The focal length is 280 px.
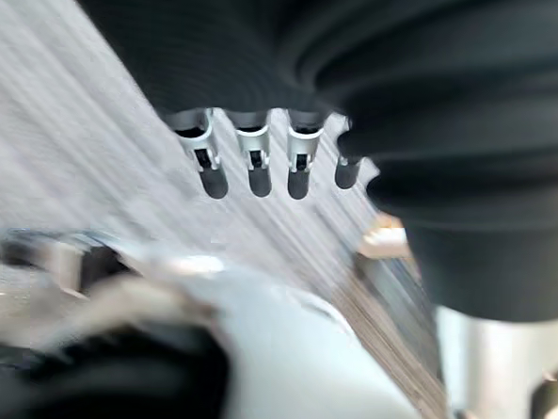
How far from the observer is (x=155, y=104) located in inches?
3.61

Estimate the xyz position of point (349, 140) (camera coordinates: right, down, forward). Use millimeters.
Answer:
(17, -16, 69)

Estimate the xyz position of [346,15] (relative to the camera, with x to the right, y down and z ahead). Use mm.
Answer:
(11, -31, 47)

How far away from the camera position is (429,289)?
7.9cm

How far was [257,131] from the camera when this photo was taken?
0.475 feet

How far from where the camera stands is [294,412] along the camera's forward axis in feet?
0.396

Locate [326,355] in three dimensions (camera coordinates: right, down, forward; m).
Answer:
(0.023, 0.073, 0.139)

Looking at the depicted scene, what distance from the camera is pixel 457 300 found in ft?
0.226

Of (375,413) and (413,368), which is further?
(413,368)

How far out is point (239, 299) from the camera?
16.6cm

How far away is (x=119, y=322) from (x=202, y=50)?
17.2cm

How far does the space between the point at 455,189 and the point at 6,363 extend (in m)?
0.255

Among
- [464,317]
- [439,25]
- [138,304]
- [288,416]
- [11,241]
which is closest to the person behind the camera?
[439,25]

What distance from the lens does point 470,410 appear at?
8.6cm

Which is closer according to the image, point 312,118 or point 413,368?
point 312,118

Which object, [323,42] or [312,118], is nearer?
[323,42]

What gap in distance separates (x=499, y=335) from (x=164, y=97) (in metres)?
0.110

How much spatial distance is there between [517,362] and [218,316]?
13.1 cm

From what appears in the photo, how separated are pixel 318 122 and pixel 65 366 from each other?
0.191 meters

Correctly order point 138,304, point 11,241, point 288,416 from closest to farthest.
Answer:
point 288,416
point 138,304
point 11,241

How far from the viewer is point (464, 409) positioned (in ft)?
0.282

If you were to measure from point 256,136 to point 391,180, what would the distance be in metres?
0.101

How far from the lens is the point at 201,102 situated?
0.286 feet
